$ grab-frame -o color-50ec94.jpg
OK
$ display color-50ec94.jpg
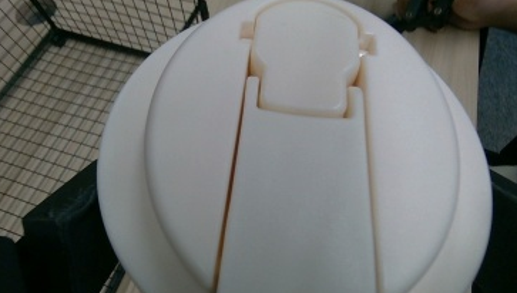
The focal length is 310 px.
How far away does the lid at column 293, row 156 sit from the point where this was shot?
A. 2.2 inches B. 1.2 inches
A.

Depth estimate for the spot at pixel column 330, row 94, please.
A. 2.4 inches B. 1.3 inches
A.

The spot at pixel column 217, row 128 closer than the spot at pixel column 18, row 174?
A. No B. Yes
B.

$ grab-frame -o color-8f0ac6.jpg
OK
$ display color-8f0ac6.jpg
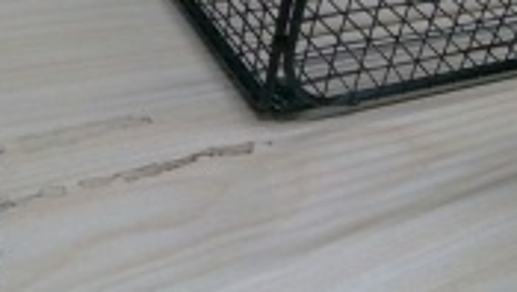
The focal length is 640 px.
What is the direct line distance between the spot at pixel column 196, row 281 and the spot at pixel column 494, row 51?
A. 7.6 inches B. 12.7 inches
A.

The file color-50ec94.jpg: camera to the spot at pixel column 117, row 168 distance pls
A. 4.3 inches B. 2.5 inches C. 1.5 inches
B.

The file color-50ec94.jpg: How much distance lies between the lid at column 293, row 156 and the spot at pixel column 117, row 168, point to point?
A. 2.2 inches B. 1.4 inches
B.

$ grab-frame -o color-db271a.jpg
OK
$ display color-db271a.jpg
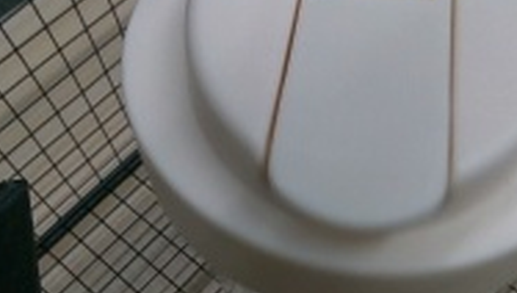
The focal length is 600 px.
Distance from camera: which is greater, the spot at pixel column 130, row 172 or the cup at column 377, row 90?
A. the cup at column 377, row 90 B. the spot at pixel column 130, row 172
B.

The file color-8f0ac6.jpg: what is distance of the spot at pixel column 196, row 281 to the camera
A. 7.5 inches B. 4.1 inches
A.

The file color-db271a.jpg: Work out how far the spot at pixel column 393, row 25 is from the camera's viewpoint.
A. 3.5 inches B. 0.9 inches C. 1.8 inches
A.

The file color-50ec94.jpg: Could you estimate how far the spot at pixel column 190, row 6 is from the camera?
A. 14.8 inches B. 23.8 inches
A.

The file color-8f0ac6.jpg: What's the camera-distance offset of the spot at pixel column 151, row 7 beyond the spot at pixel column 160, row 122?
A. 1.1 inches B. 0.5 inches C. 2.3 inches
C.

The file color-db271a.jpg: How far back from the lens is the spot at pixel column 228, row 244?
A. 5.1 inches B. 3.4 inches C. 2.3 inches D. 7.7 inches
B.

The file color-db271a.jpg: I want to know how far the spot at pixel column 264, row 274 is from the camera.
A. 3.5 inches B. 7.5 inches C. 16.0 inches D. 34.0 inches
A.

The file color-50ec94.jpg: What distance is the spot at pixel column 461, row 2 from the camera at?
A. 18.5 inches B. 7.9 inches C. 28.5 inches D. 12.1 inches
D.

